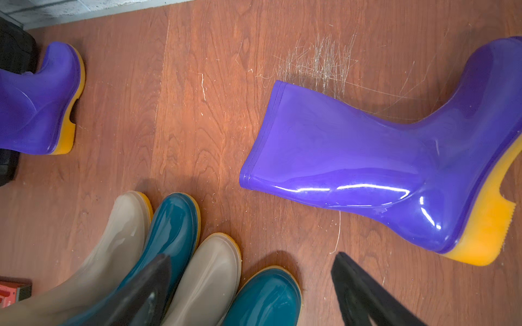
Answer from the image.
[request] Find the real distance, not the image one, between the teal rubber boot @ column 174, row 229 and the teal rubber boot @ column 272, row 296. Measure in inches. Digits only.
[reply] 6.6
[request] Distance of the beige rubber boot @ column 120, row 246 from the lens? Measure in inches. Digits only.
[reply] 11.7
